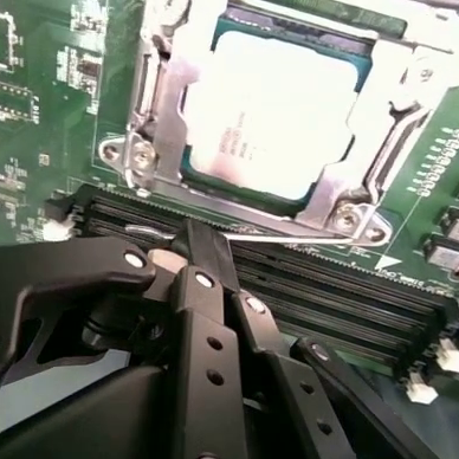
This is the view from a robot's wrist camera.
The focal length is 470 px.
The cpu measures 5 cm across.
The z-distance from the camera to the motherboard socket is 14 cm.
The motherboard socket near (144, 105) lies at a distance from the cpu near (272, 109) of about 4 cm.
